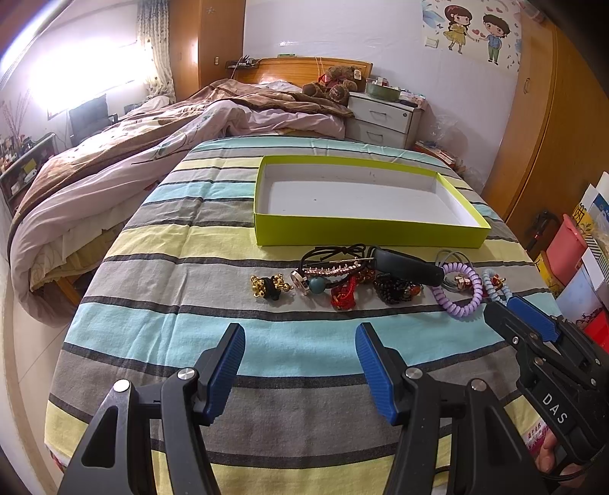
Input: Which is nearer to us in this shot, the surface at column 109, row 232 or the surface at column 432, row 215?
Output: the surface at column 432, row 215
Input: Which is nearer to us in this shot, the surface at column 281, row 120 or the surface at column 414, row 173?
Output: the surface at column 414, row 173
Input: Which is nearer to us in this shot, the surface at column 244, row 377 or the surface at column 262, row 79?
Output: the surface at column 244, row 377
Input: Estimate the distance from the camera to the surface at column 350, row 311. [cm]
Output: 17.1 centimeters
Input: How far is the surface at column 414, row 173 located from the surface at column 262, row 79 (cm)?
Output: 219.2 centimeters
